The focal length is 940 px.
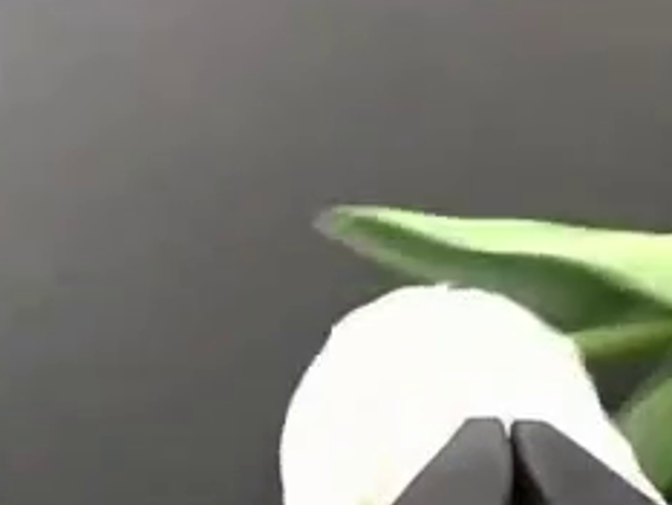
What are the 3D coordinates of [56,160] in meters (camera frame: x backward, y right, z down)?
(-0.171, -0.049, -0.016)

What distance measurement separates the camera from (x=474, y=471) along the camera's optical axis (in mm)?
86

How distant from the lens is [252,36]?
0.20m

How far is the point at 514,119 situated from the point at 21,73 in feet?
0.31

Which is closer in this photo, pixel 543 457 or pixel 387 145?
pixel 543 457

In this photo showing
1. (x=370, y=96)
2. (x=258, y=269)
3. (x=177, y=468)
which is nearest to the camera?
(x=177, y=468)

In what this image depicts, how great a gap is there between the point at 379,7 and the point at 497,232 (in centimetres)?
6.4

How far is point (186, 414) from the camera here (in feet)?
0.46

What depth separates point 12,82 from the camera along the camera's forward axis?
0.18m

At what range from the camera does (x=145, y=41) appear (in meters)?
0.19

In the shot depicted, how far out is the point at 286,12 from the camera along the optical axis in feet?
0.66

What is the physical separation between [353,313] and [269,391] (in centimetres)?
2.0

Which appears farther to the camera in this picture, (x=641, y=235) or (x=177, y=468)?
(x=641, y=235)

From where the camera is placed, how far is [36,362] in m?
0.15

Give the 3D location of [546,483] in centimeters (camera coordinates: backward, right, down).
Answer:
(-8.4, 1.9, 2.1)

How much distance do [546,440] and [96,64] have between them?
0.13m

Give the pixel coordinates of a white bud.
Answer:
(370, 457)

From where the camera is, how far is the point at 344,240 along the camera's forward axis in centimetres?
16.4
